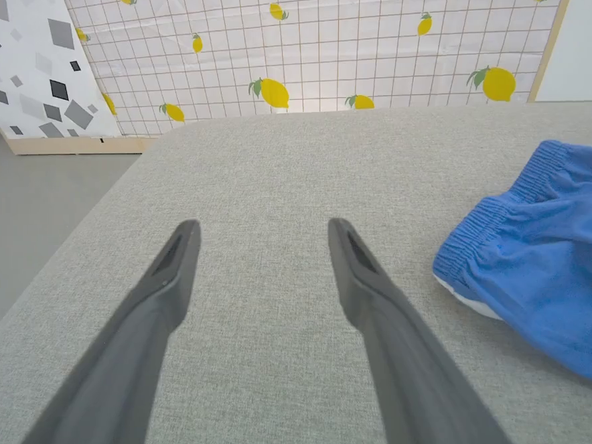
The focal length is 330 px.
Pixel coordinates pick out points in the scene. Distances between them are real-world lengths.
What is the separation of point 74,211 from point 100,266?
31.82 inches

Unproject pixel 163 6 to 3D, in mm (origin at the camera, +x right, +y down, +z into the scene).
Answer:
(-346, -570, 785)

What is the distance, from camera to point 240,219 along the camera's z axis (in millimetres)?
292

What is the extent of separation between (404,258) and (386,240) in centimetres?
2.0

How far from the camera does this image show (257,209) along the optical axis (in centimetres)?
29.9

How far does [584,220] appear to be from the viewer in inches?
7.69

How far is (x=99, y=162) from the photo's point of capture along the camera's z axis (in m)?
1.099

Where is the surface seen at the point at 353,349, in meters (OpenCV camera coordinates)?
(0.034, 0.077, 0.206)

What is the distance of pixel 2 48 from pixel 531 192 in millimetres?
1377

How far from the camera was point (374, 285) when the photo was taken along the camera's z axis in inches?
3.29

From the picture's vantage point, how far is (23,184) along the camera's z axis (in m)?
1.037

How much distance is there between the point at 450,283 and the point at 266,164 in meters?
0.217

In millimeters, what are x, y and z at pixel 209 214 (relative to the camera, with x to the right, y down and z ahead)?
(-82, -8, 301)

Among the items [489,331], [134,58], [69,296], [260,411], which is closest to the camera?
[260,411]

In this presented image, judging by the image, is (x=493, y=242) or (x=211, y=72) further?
(x=211, y=72)

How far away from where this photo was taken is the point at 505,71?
0.853 meters

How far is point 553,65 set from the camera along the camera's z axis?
0.988 meters

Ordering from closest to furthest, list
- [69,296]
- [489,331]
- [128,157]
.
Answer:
[489,331] < [69,296] < [128,157]

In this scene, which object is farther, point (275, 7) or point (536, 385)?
point (275, 7)

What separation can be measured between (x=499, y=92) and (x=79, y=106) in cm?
126.3

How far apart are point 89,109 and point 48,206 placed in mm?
354

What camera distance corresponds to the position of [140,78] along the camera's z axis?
92.0cm

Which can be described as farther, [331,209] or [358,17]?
[358,17]
